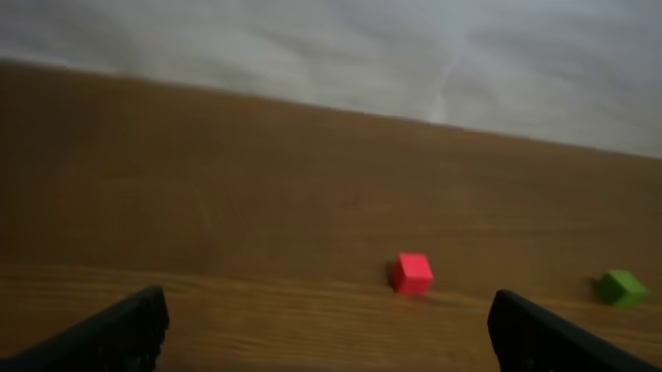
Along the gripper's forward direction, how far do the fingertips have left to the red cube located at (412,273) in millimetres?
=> Around 166 mm.
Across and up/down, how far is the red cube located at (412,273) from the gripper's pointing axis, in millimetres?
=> 68 mm right and 128 mm down.
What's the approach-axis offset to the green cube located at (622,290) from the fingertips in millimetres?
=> Around 202 mm.
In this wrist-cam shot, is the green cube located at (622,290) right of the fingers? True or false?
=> True.
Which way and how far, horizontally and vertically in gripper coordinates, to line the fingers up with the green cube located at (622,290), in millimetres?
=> 289 mm right and 170 mm down.
